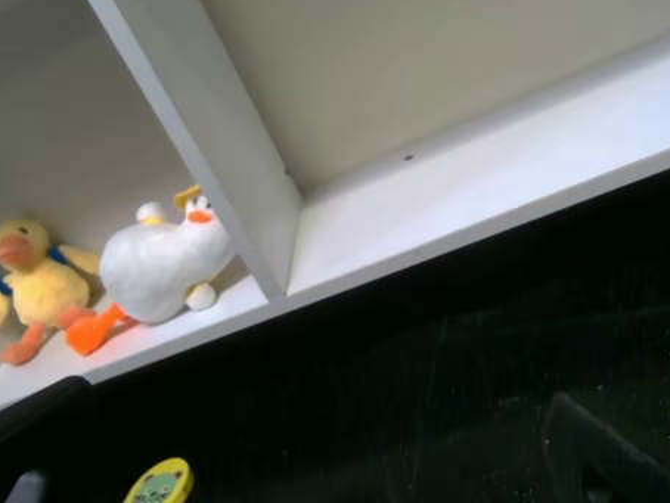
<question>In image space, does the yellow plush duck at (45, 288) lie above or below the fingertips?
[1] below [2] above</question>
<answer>[2]</answer>
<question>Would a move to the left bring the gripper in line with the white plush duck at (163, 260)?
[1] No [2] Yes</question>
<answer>[2]</answer>
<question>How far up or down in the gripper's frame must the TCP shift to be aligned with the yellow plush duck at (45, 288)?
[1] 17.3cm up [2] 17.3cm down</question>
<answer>[2]</answer>
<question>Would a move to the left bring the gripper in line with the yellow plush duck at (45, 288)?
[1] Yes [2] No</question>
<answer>[1]</answer>
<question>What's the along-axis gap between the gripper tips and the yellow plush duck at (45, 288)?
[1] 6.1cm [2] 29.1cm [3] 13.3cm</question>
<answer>[2]</answer>
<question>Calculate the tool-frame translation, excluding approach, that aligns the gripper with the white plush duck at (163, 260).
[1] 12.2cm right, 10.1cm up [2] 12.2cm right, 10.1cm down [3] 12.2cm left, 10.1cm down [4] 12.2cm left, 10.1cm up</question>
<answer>[3]</answer>
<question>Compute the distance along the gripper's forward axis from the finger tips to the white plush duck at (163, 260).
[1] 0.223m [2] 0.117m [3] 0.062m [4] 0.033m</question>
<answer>[1]</answer>
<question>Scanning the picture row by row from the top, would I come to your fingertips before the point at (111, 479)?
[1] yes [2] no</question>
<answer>[1]</answer>
